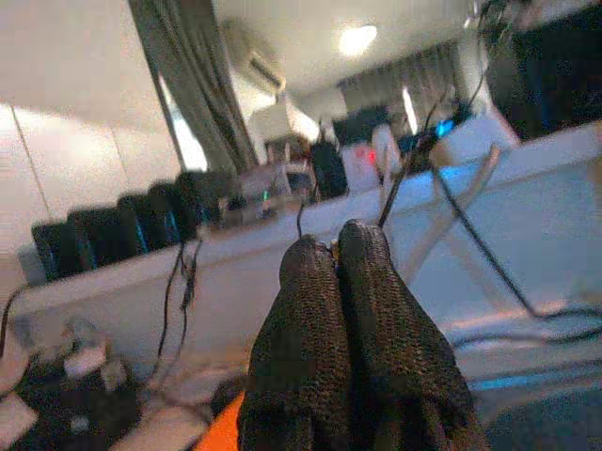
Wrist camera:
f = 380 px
Q1. The point at (475, 279) and the point at (305, 381): which of them is farther from the lens?
A1. The point at (475, 279) sits farther back.

Q2. Let me check the distance from the point at (305, 381) to the point at (86, 262). In m, please.
A2. It's about 0.666 metres.

Q3. How far off is the point at (314, 331) from whoever took this picture (m)?
A3. I'd say 0.063 metres.

